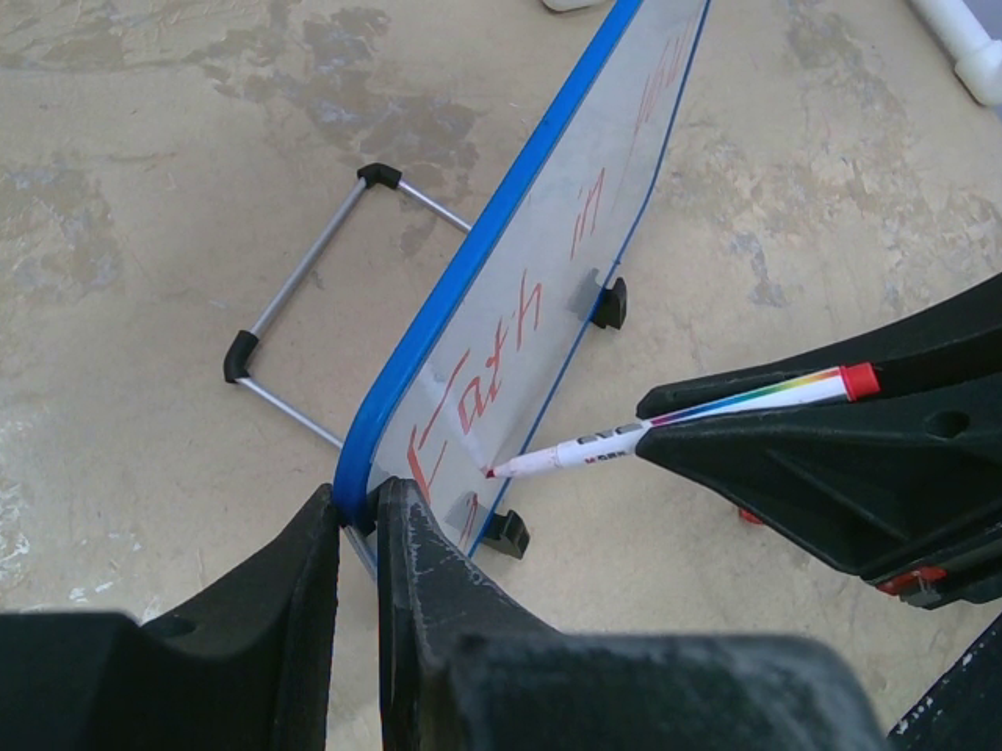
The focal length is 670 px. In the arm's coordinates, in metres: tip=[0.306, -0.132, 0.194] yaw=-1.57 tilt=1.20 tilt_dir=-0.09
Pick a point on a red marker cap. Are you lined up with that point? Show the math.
Red marker cap: at (858, 374)
Spot straight below the gripper: (292, 562)
Offset right in the picture ≈ 0.139 m
Offset up in the picture ≈ 0.039 m
Picture right, in the arm's axes = (cos(yaw), sin(yaw)) = (cos(-1.57), sin(-1.57)) = (0.001, -1.000)
Picture up, in the arm's axes = (-sin(yaw), cos(yaw)) = (1.000, 0.001)
Move = offset right × picture right + offset up × picture up = 0.139 × (0.001, -1.000) + 0.039 × (1.000, 0.001) = (0.039, -0.139) m
Goal = tip + move = (0.306, -0.132) + (0.039, -0.139) = (0.345, -0.271) m
Length of the move = √(0.039² + (-0.139)²) = 0.144 m
Lined up (within 0.02 m)? 0.144 ≥ 0.02, so no
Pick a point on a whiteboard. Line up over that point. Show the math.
Whiteboard: at (436, 429)
Spot straight below the gripper: (292, 562)
Offset right in the picture ≈ 0.016 m
Offset up in the picture ≈ 0.016 m
Picture right, in the arm's axes = (cos(yaw), sin(yaw)) = (cos(-1.57), sin(-1.57)) = (0.001, -1.000)
Picture up, in the arm's axes = (-sin(yaw), cos(yaw)) = (1.000, 0.001)
Move = offset right × picture right + offset up × picture up = 0.016 × (0.001, -1.000) + 0.016 × (1.000, 0.001) = (0.016, -0.016) m
Goal = tip + move = (0.306, -0.132) + (0.016, -0.016) = (0.322, -0.148) m
Length of the move = √(0.016² + (-0.016)²) = 0.023 m
Lined up before moving (within 0.02 m)? 0.023 ≥ 0.02, so no
